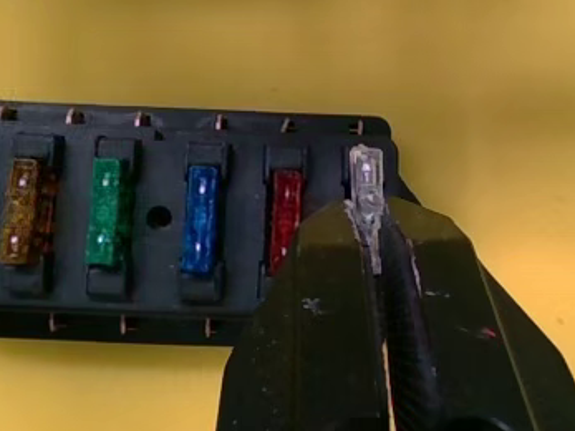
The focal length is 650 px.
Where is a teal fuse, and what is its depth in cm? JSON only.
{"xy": [111, 191], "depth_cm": 12.0}
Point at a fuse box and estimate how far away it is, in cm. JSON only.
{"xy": [78, 222], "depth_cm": 12.2}
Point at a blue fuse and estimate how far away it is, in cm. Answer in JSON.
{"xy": [202, 178], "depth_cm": 12.1}
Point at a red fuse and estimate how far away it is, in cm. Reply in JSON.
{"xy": [287, 183], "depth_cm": 12.5}
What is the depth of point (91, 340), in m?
0.136
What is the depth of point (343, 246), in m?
0.079
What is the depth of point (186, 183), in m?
0.124
